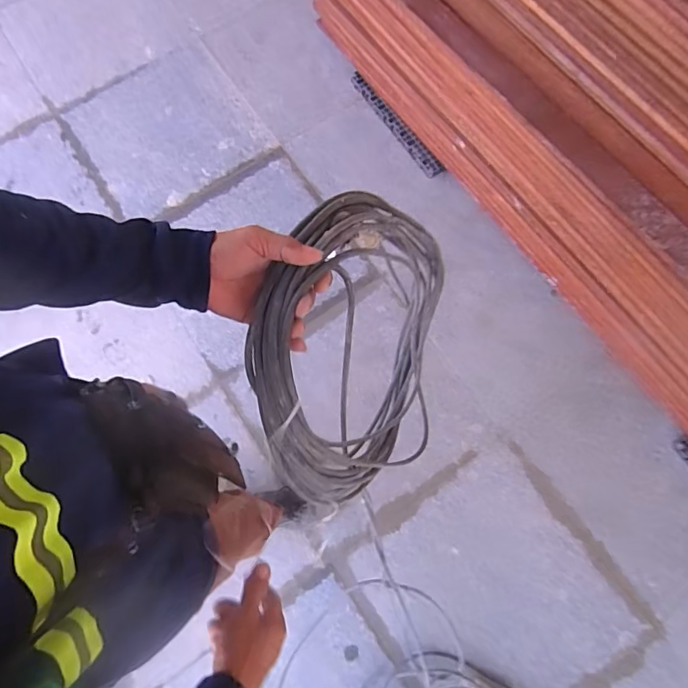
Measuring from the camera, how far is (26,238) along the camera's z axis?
40.2 cm

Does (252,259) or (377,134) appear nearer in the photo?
(252,259)

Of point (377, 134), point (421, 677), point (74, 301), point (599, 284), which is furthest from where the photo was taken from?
point (377, 134)

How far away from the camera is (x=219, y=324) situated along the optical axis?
4.666ft

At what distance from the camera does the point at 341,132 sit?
1.634 metres

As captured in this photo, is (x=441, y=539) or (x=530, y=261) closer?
(x=441, y=539)

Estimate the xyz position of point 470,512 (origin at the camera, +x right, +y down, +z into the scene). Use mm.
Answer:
(339, 451, 1257)

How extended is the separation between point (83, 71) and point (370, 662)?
217.2 centimetres

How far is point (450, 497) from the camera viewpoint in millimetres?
1267

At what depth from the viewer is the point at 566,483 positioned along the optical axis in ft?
4.225

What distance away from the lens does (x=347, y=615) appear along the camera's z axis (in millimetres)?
1202

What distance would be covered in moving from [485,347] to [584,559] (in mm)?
619

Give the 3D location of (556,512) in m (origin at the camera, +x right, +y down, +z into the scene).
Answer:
(0.577, 0.458, 1.271)

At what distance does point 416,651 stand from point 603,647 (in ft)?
1.522

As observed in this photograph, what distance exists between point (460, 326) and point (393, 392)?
64.2 cm

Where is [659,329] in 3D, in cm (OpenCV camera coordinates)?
(79.1, -3.8, 117.7)

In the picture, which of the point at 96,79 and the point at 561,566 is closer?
the point at 561,566

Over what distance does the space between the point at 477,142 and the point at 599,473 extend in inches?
39.28

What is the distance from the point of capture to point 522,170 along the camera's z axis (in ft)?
4.170

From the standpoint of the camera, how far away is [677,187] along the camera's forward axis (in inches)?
44.51

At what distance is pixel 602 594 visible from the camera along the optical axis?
3.971 ft

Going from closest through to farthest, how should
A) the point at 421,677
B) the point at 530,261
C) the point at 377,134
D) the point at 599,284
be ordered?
the point at 421,677
the point at 599,284
the point at 530,261
the point at 377,134

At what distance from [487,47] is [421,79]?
0.715 feet
